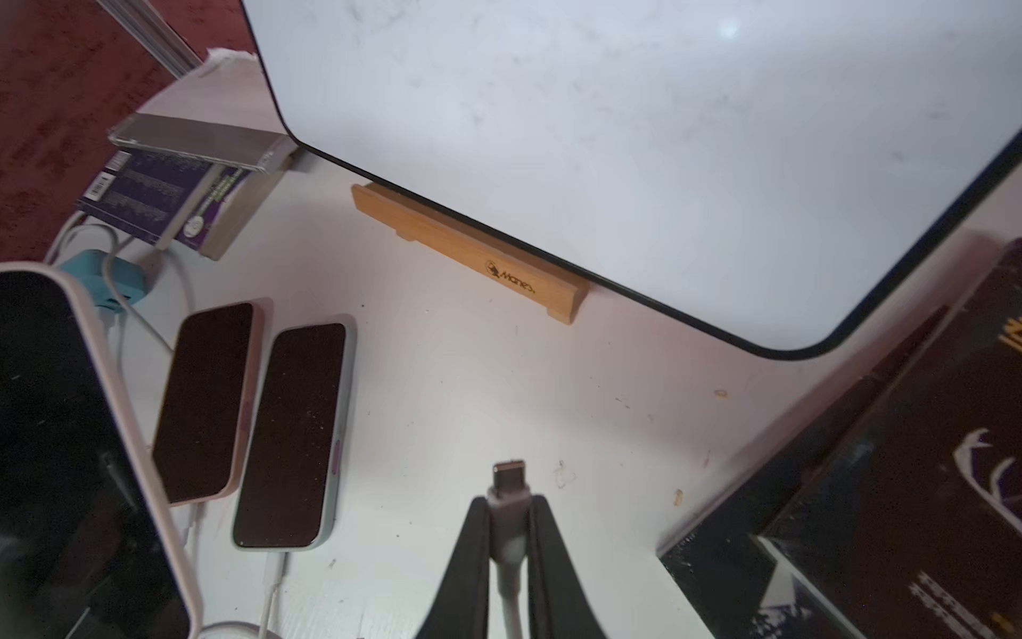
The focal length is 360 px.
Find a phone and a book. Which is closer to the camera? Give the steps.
Phone: pixel (293, 467), depth ~ 25.5 cm
Book: pixel (147, 189), depth ~ 39.4 cm
Comparison: 25.5 < 39.4
Closer to the camera: phone
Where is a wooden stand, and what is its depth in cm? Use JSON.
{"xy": [512, 267], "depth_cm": 21.2}
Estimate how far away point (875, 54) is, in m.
0.105
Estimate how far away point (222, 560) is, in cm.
25.0
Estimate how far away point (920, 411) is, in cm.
17.1
